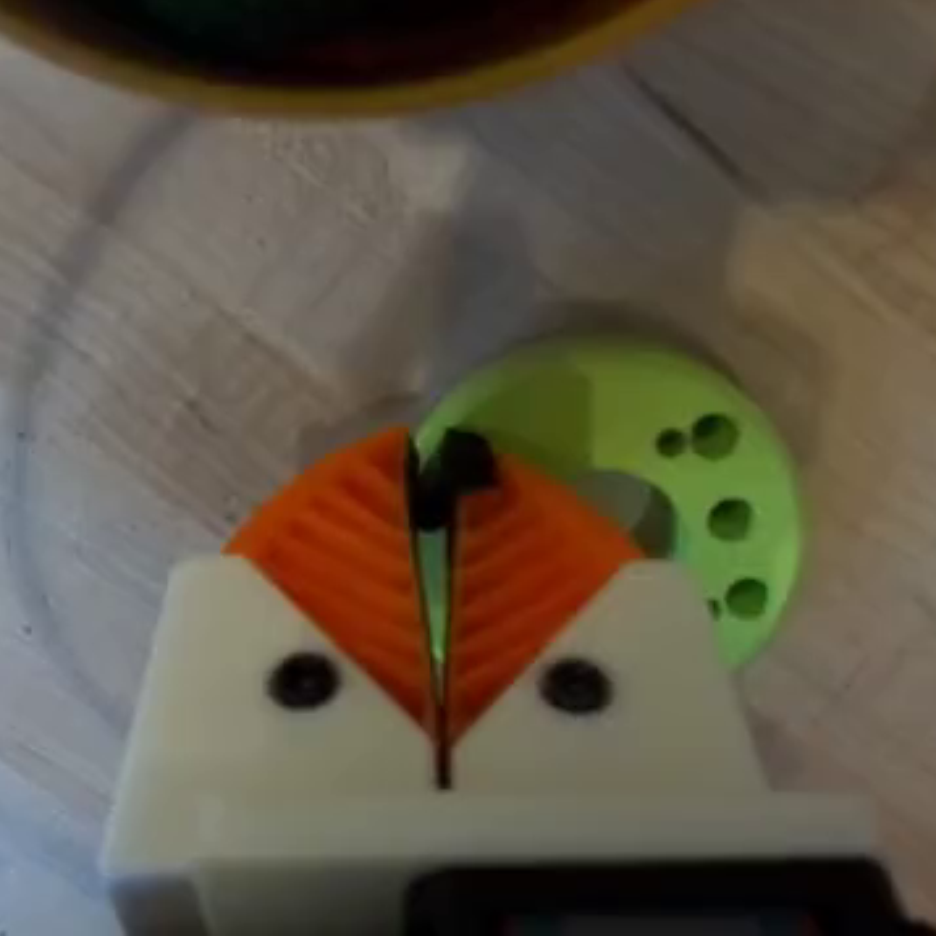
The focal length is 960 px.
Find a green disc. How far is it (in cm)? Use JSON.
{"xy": [651, 465], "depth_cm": 20.3}
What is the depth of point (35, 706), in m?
0.241
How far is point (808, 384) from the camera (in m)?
0.213
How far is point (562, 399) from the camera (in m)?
0.201
